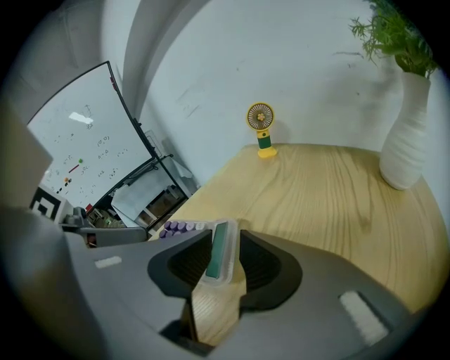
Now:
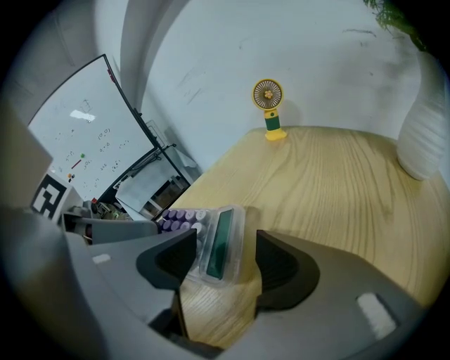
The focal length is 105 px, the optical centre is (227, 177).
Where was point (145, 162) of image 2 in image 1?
[142, 171]
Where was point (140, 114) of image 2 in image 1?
[139, 124]
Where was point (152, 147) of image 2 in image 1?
[150, 157]
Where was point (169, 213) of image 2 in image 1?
[170, 224]
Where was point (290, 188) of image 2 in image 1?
[276, 203]
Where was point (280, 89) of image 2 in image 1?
[272, 112]
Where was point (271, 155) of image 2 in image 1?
[262, 172]
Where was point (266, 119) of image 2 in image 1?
[259, 139]
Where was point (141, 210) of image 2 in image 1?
[136, 219]
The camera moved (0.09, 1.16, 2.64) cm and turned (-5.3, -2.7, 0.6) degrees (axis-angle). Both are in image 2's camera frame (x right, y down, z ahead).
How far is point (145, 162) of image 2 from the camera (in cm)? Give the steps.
Same point in image 1: (142, 171)
Lens distortion: too large to triangulate
Estimated depth ≈ 66.8 cm
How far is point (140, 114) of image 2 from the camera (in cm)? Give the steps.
Same point in image 1: (139, 124)
Lens distortion: too large to triangulate
Estimated depth ≈ 51.9 cm
